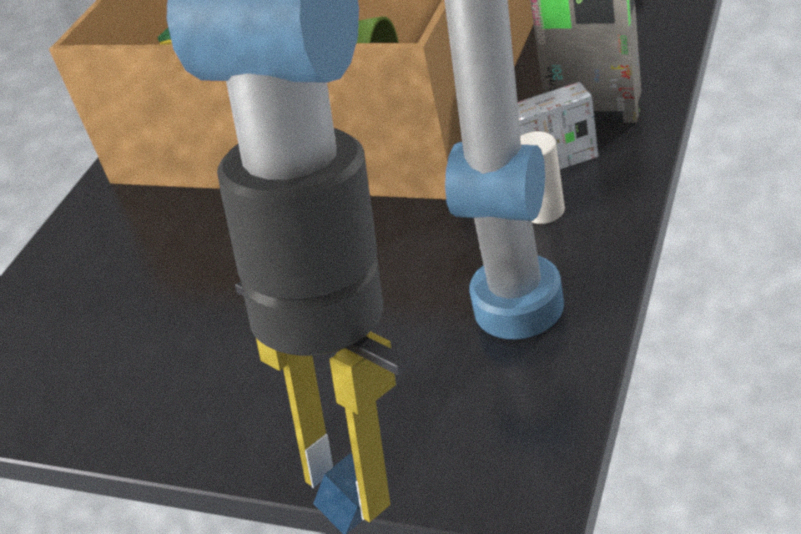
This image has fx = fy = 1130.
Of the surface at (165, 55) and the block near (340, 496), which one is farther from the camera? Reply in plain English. I think the surface at (165, 55).
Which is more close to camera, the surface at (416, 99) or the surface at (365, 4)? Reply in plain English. The surface at (416, 99) is the nearer one.
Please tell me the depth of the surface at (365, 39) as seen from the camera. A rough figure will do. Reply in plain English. It's roughly 119 cm from the lens.
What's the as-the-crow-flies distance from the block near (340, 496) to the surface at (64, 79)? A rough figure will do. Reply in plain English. 68 cm
